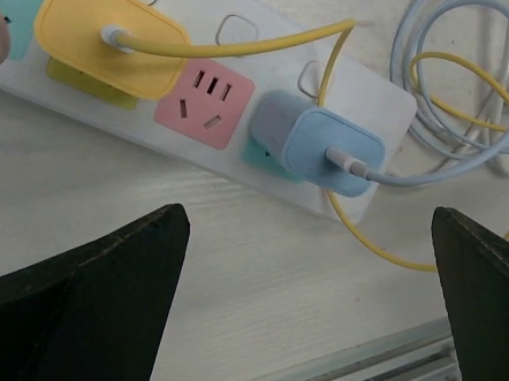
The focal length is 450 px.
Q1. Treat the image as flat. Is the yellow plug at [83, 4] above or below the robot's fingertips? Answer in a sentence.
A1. The yellow plug at [83, 4] appears above the robot's fingertips in the image.

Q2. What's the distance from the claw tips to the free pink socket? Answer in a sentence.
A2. The fingertips are 7.8 centimeters from the free pink socket.

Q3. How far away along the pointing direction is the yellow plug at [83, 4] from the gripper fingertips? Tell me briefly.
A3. Roughly 3.9 centimeters ahead of the tips.

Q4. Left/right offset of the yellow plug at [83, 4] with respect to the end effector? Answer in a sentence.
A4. My estimate is 6.6 centimeters left.

